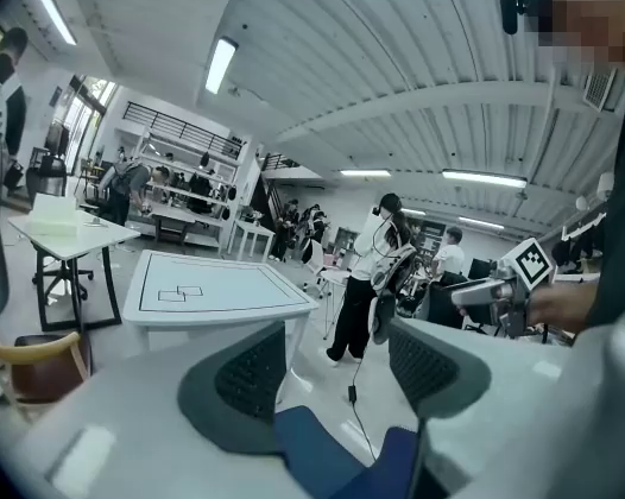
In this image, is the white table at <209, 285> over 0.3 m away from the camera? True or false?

True.

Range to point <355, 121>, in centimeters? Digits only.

224.7

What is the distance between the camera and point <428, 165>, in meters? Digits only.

2.649

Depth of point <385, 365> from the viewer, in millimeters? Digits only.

1603

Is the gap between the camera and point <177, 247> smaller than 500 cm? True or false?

True.

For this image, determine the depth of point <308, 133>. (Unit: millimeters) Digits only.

2859

